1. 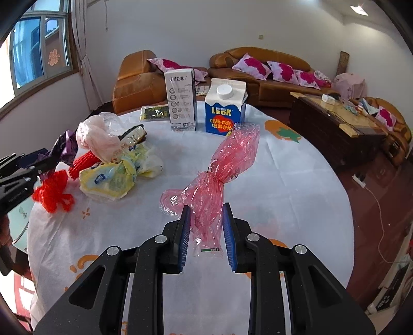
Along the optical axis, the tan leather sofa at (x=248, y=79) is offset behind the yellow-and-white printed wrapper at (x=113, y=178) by 56.4 inches.
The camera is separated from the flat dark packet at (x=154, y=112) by 14.6 inches.
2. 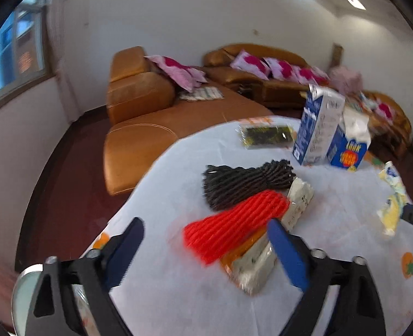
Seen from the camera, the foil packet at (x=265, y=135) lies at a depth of 11.0 inches.
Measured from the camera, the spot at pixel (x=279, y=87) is 67.3 inches away.
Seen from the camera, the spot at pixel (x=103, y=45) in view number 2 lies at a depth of 57.2 inches.
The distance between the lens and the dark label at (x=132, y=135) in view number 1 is 9.2 inches.
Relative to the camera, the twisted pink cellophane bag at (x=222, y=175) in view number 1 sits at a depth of 5.1 inches.
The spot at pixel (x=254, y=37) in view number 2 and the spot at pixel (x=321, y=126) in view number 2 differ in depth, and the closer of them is the spot at pixel (x=321, y=126) in view number 2.
